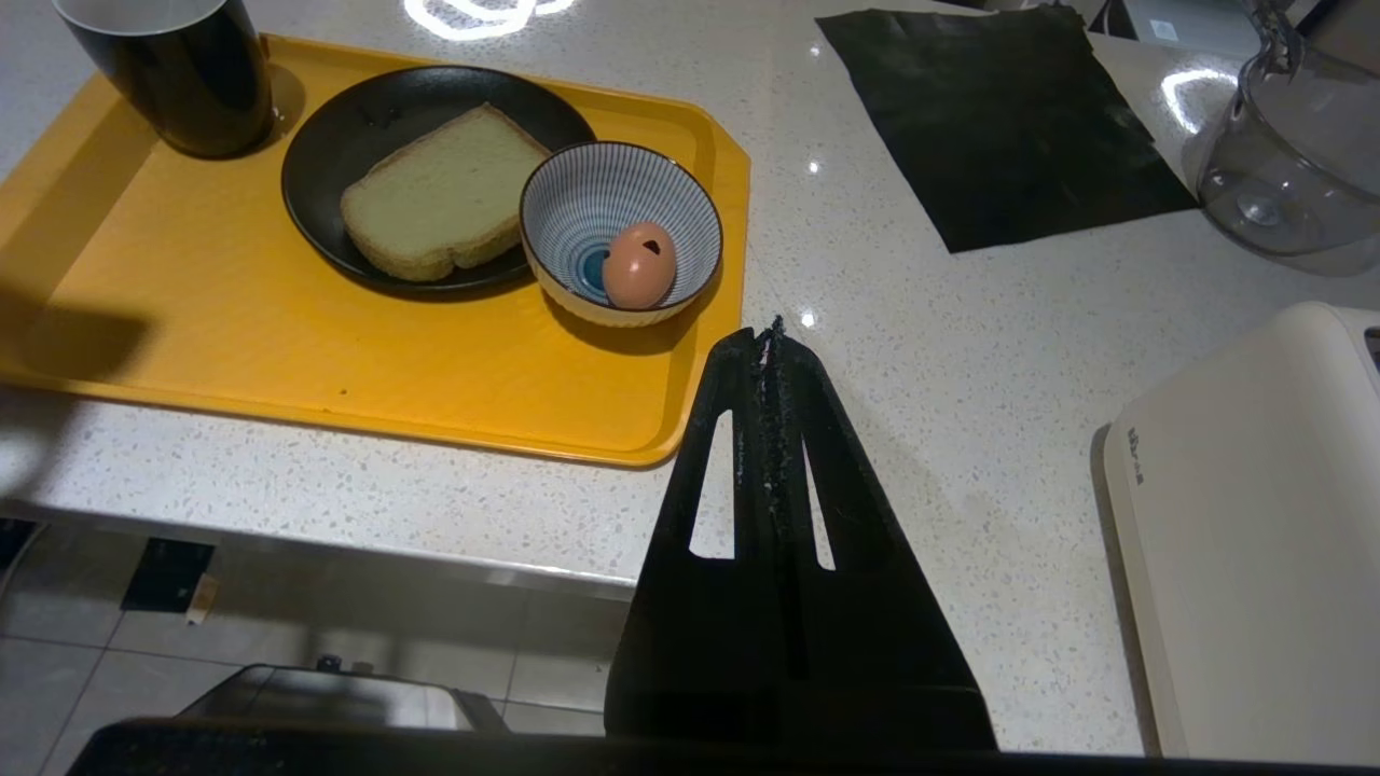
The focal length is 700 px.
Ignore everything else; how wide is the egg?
4.1 cm.
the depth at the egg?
39.3 cm.
